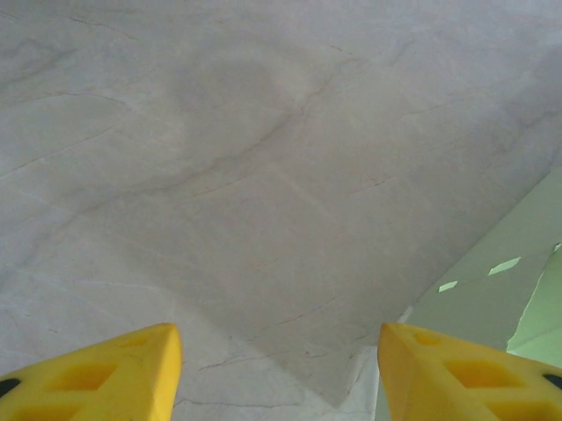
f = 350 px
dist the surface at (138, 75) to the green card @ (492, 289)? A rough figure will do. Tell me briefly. Around 241 mm, point to point.
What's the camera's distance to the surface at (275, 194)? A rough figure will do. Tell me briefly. The depth is 219 mm.
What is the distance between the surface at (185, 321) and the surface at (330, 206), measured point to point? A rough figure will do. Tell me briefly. About 110 mm, straight-line.
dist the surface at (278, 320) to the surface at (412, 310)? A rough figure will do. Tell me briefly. Around 81 mm, point to point.
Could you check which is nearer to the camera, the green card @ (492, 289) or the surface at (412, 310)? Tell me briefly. The green card @ (492, 289) is closer to the camera.
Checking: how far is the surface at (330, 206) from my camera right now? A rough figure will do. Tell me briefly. I'd say 221 mm.
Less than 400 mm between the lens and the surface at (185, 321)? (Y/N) Y
